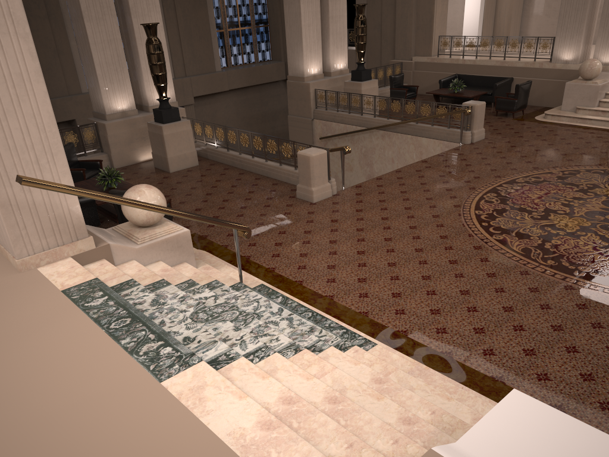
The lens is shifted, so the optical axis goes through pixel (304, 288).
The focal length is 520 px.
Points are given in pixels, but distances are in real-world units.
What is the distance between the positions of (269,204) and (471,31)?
48.8ft

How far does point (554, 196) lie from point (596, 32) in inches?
524

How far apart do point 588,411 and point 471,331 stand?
1369 millimetres

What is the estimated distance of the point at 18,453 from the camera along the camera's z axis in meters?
2.94

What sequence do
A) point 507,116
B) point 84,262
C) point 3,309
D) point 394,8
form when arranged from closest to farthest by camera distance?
point 3,309 < point 84,262 < point 507,116 < point 394,8

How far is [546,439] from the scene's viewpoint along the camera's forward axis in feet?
9.86

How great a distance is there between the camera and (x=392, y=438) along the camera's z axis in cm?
323

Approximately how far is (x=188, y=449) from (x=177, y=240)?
3535mm

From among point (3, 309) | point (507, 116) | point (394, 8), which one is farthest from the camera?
point (394, 8)

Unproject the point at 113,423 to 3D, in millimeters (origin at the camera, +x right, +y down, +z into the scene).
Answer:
(-1131, 798, 3108)

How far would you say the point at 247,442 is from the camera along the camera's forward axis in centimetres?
291

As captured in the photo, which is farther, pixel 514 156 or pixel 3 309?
pixel 514 156

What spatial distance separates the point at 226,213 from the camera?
875cm

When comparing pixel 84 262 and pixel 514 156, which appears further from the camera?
pixel 514 156

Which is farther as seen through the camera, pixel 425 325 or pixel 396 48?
pixel 396 48

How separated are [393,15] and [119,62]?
10144 mm

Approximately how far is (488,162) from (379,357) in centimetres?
696

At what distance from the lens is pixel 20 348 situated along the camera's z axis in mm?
3858

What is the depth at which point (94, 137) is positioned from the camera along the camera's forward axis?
11.4 meters

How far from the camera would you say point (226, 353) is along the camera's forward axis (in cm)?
389

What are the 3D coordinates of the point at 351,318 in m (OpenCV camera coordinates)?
(0.51, 0.33, 5.72)

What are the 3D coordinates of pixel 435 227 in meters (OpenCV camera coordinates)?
(1.93, -0.91, 7.74)

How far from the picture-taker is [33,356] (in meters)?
3.76
